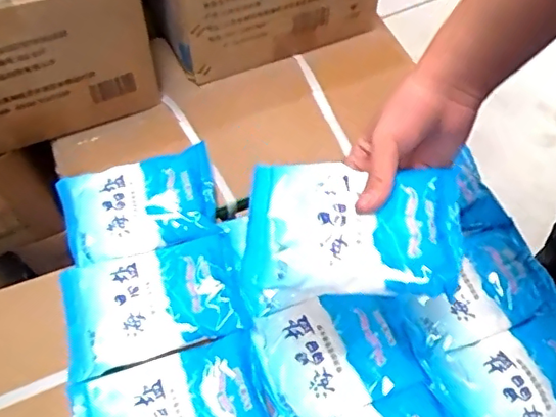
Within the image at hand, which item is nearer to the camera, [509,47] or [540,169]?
[509,47]

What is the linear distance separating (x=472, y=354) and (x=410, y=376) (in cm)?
6.4

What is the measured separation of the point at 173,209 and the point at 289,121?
222 millimetres

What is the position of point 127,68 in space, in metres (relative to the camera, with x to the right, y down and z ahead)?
(-0.167, -0.155, 0.653)

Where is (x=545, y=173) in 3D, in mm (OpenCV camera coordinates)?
(605, -80, 1297)

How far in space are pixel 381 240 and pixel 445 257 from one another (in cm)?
5.0

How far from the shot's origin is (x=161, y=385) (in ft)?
1.70

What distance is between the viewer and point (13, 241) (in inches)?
31.98

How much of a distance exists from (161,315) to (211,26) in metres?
0.33

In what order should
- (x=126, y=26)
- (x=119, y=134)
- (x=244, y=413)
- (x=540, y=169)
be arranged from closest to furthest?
(x=244, y=413) < (x=126, y=26) < (x=119, y=134) < (x=540, y=169)

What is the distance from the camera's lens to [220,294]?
559 mm

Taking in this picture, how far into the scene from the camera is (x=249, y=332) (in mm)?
544

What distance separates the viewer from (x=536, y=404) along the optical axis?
1.680 feet

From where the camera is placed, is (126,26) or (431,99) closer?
(431,99)

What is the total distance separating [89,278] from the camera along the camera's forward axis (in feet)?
1.88

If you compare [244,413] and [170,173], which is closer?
[244,413]

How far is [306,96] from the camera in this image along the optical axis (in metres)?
0.76

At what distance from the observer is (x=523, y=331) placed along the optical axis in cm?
55.4

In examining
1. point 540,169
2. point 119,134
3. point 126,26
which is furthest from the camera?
point 540,169

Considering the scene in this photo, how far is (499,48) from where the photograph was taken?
0.43 metres

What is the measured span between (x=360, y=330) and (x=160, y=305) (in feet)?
0.62

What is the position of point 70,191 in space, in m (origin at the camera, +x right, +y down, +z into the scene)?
(-0.224, -0.018, 0.636)

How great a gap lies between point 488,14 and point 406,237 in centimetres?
17.5
